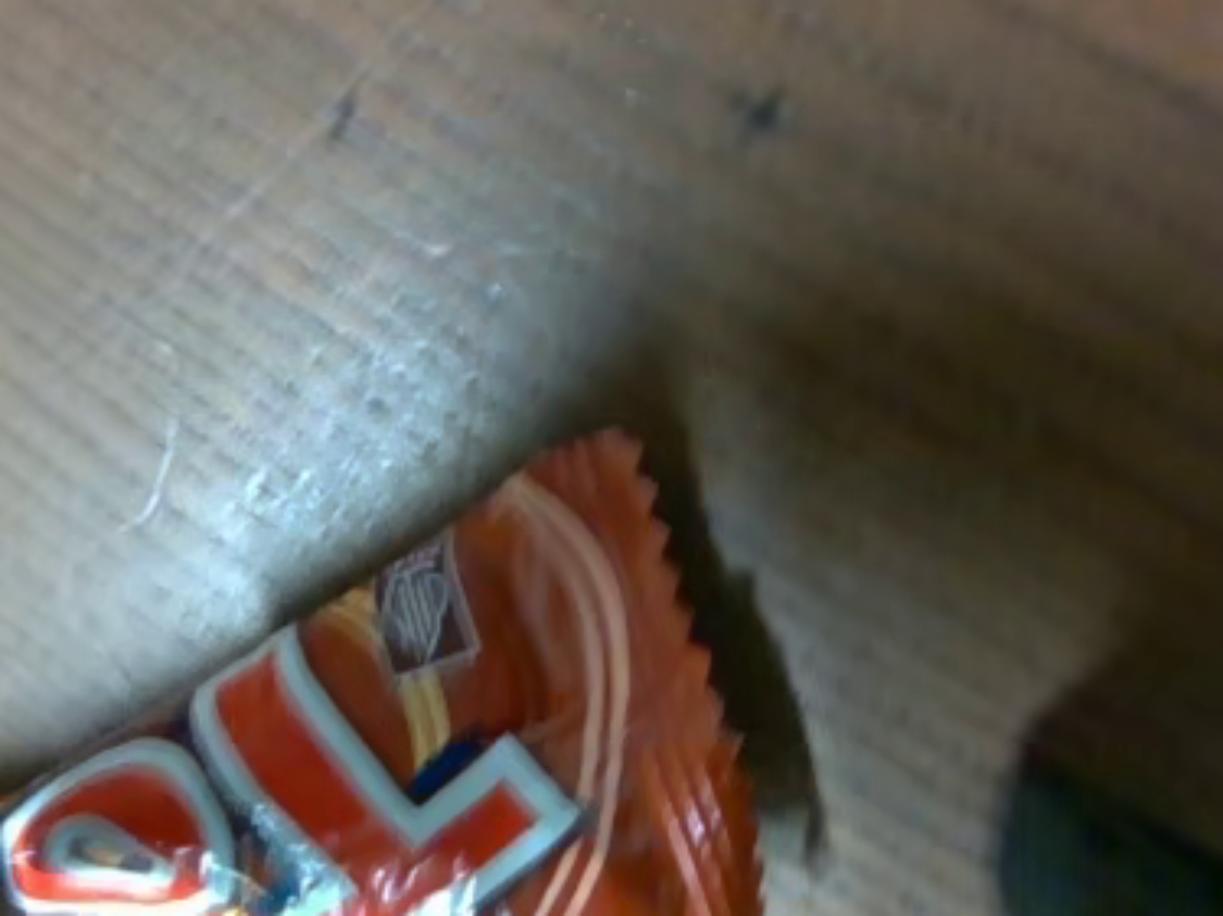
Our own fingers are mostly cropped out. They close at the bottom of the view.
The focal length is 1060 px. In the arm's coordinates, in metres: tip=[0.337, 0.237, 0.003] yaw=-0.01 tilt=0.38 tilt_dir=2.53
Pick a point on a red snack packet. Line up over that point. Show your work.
Red snack packet: at (435, 803)
Going straight down, the gripper lands at: (484, 879)
Offset right in the picture ≈ -0.003 m
Offset up in the picture ≈ 0.009 m
Picture right, in the arm's axes = (cos(yaw), sin(yaw)) = (cos(-0.01), sin(-0.01)) = (1.000, -0.010)
Picture up, in the arm's axes = (-sin(yaw), cos(yaw)) = (0.010, 1.000)
Move = offset right × picture right + offset up × picture up = -0.003 × (1.000, -0.010) + 0.009 × (0.010, 1.000) = (-0.003, 0.009) m
New position = tip + move = (0.337, 0.237) + (-0.003, 0.009) = (0.334, 0.246) m
Distance to move = √((-0.003)² + 0.009²) = 0.009 m
Lined up before moving (within 0.02 m)? 0.009 < 0.02, so yes
